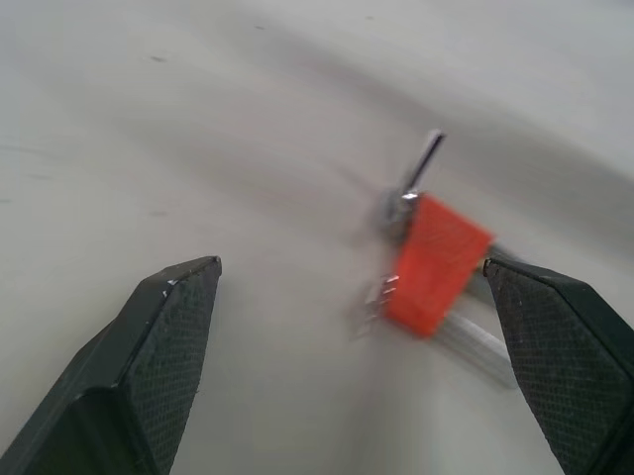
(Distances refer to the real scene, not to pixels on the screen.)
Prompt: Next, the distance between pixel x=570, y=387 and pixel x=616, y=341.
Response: 12 millimeters.

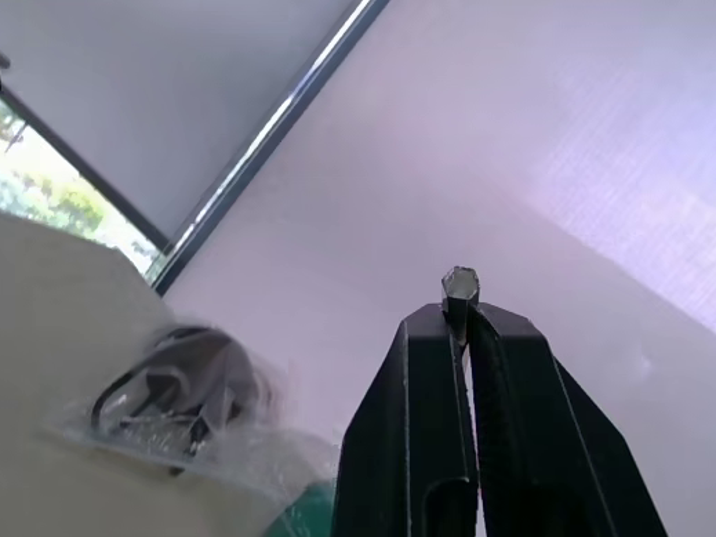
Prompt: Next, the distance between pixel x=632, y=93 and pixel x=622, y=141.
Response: 68 millimeters.

